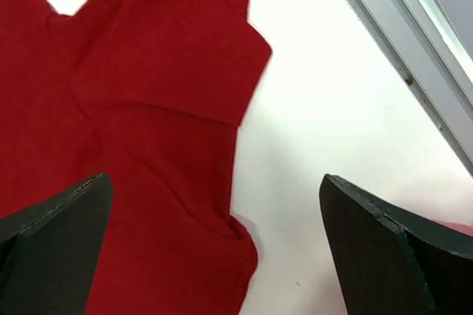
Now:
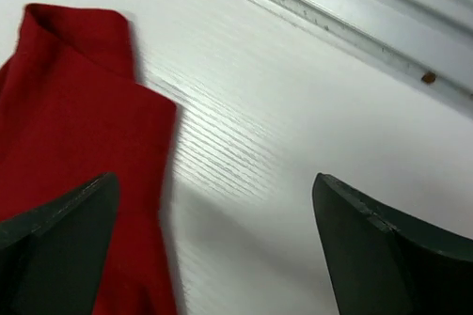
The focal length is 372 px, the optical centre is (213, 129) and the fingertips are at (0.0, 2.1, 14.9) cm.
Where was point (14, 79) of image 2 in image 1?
out of view
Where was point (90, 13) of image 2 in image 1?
out of view
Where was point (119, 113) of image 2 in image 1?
[228, 42]
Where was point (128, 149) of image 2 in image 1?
[228, 73]
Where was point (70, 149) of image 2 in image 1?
[178, 59]
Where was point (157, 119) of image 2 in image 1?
[255, 56]
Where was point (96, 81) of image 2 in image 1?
[216, 9]
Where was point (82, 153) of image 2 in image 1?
[189, 65]
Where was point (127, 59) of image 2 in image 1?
[243, 0]
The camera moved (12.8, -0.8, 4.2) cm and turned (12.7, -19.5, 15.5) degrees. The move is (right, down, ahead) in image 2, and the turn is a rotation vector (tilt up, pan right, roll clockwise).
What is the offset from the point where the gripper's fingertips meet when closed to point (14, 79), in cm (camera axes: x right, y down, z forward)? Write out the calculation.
In image 1: out of view, so can't triangulate
Estimated depth ≈ 20.4 cm
Right of the camera ≈ -11.1 cm
Down from the camera ≈ -2.8 cm
Offset = (right, down, depth) − fingertips = (-11.1, -2.8, 20.4) − (0.0, 2.1, 14.9) = (-11.1, -4.9, 5.5) cm
Between the fingers? no
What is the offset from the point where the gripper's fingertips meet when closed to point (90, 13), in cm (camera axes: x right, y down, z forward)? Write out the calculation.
In image 1: out of view, so can't triangulate
Estimated depth ≈ 20.8 cm
Right of the camera = (x − centre x) × depth / focal length = (90 − 213) × 20.8 / 372 = -6.9 cm
Down from the camera = (y − centre y) × depth / focal length = (13 − 129) × 20.8 / 372 = -6.5 cm
Offset = (right, down, depth) − fingertips = (-6.9, -6.5, 20.8) − (0.0, 2.1, 14.9) = (-6.9, -8.6, 5.9) cm
Between the fingers? no
